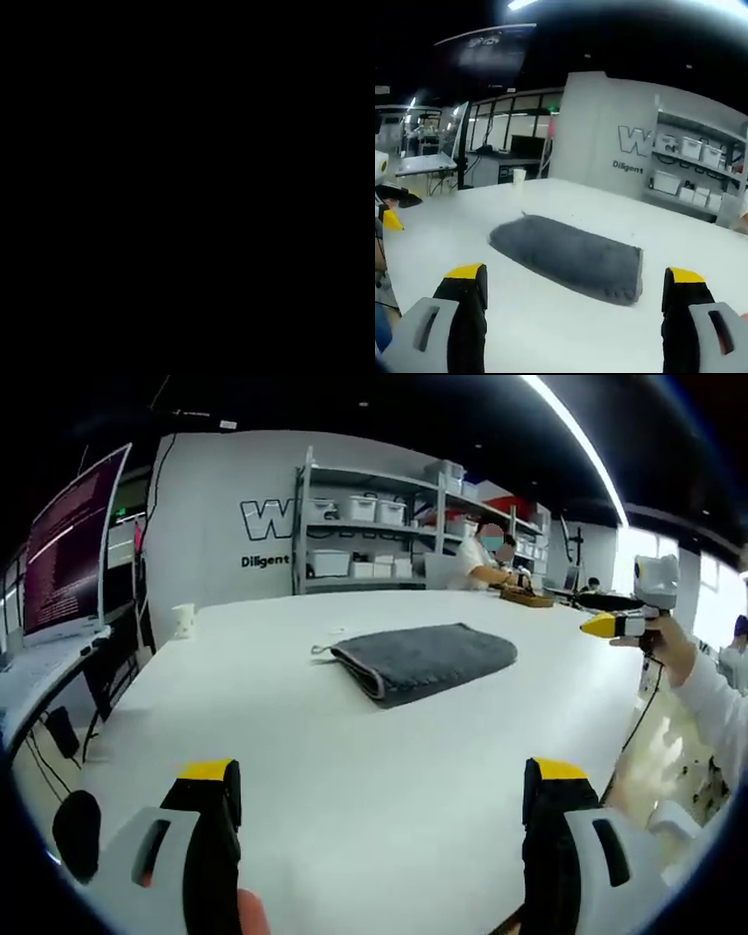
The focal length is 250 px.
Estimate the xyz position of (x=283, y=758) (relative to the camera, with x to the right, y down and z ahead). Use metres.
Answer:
(-0.092, 0.101, 0.213)

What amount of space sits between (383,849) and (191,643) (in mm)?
604

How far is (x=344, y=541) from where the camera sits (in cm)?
267.9

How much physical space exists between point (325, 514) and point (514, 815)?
240.9 centimetres

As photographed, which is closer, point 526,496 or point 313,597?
point 313,597

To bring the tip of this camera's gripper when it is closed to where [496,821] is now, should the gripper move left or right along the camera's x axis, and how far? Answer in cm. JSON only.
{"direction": "right", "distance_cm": 9.8}

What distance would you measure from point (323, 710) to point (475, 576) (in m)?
1.625

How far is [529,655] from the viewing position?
49.5cm

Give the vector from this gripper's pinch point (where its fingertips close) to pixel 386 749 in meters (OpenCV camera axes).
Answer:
(0.011, 0.046, 0.110)

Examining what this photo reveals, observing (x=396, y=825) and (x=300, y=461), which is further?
(x=300, y=461)

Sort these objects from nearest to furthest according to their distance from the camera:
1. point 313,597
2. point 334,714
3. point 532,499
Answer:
point 334,714
point 313,597
point 532,499

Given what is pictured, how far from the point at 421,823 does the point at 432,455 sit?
13.219 ft

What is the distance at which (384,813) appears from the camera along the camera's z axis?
165 millimetres

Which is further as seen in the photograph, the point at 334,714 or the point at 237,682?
the point at 237,682

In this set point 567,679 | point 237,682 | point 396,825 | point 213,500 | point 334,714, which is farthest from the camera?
point 213,500

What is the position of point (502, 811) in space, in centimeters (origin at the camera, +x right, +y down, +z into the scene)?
(10.4, 13.2, 15.7)

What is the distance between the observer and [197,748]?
199 millimetres

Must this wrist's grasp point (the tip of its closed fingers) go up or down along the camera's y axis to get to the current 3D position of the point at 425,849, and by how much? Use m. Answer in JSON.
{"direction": "down", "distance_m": 0.089}

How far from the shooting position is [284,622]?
2.146 ft

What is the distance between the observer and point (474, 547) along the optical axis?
1.623m

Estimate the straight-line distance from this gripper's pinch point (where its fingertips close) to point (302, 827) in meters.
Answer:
0.099

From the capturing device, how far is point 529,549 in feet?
11.151

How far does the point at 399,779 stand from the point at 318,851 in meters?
0.097

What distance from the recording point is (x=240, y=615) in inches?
29.50

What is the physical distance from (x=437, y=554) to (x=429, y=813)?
2.039 m

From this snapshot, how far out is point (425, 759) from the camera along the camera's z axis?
0.223 meters

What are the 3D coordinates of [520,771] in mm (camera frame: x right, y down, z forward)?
(143, 117, 197)
